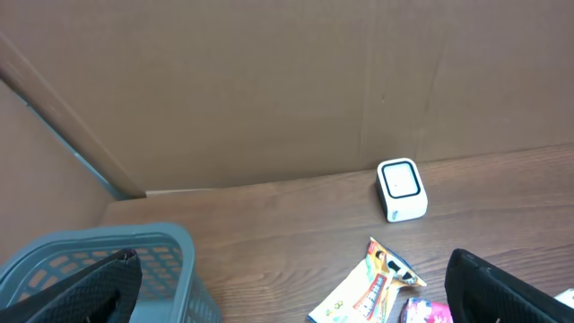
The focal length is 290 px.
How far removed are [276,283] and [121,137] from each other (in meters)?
0.531

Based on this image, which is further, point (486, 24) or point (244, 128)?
point (244, 128)

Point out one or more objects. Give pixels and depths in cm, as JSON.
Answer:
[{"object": "brown cardboard wall", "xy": [270, 90], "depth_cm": 61.1}, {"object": "yellow snack bag", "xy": [368, 292], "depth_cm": 55.3}, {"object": "grey plastic basket", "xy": [186, 269], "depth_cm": 38.1}]

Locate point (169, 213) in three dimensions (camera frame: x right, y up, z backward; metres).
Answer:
(-0.330, -0.143, -0.805)

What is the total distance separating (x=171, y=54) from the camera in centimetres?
55.6

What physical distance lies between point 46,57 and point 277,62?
46.3cm

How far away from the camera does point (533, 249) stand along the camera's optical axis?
59.1cm

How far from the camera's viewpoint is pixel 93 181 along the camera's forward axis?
86.1 cm

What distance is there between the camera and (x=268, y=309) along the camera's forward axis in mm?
599

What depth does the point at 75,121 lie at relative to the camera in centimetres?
70.9

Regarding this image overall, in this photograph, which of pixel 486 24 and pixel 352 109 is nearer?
pixel 486 24

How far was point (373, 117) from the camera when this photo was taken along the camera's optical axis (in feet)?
2.174

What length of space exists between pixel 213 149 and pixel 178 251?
35.3 centimetres

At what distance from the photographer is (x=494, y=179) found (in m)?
0.710

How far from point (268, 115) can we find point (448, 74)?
38.3 cm

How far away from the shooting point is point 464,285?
0.255 feet

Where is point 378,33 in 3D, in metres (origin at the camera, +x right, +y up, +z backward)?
(0.161, 0.230, -0.518)

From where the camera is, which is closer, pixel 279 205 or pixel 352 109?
pixel 352 109
